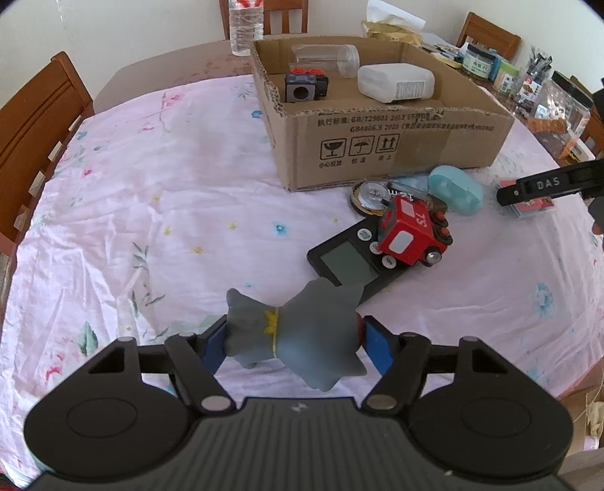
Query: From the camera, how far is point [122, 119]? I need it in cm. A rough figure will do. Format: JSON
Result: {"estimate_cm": 31}
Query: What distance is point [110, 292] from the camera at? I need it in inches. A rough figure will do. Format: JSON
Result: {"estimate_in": 7}
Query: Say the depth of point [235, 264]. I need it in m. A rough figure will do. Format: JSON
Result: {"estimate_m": 0.20}
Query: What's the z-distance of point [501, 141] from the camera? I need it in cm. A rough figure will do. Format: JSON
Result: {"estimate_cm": 23}
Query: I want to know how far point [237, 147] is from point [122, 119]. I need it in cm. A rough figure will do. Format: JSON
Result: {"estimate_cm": 22}
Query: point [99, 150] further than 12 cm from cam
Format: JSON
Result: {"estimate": true}
